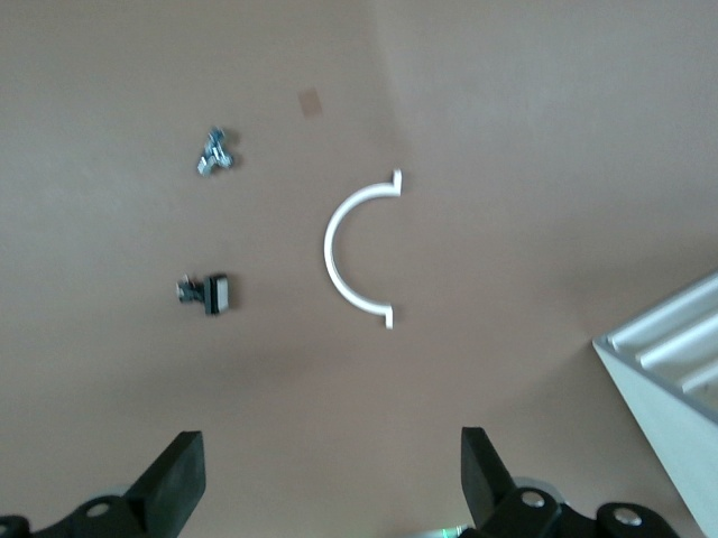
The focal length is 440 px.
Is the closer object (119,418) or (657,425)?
(657,425)

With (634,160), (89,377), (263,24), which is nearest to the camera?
(263,24)

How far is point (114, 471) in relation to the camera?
62.7 cm

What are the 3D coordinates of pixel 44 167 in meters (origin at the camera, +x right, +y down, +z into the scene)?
(-0.401, -0.134, 0.543)

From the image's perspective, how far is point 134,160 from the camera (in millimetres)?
542

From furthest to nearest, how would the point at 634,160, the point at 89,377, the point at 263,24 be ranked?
1. the point at 89,377
2. the point at 634,160
3. the point at 263,24

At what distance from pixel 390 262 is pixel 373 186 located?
0.101 metres

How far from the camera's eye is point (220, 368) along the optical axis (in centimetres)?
59.7

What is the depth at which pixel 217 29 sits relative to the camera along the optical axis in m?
0.512

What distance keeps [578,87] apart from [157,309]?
0.607 meters

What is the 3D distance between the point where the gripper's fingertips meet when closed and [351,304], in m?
0.416

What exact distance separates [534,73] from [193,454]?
1.821 feet

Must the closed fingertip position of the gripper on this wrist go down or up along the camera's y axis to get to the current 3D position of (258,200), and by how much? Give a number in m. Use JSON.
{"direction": "up", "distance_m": 0.156}

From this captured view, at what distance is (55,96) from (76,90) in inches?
1.10

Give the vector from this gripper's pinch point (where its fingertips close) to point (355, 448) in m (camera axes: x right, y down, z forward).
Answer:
(0.000, 0.189, 0.458)

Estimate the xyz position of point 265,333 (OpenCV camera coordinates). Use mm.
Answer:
(-131, 80, 587)

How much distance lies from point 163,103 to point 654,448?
80.4cm

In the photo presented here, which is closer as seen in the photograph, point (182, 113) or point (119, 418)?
point (182, 113)

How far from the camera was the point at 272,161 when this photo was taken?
54.3cm

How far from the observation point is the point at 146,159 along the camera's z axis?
0.541m

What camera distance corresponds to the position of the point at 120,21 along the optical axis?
1.674 feet

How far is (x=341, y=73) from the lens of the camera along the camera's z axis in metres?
0.523

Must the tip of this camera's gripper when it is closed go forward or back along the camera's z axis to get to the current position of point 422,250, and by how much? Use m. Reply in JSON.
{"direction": "forward", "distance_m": 0.402}

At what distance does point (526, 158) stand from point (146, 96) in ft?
1.562

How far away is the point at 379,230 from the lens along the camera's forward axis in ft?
1.839

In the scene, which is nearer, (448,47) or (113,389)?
(448,47)

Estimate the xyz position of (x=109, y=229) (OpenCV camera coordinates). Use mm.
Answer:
(-327, -58, 558)
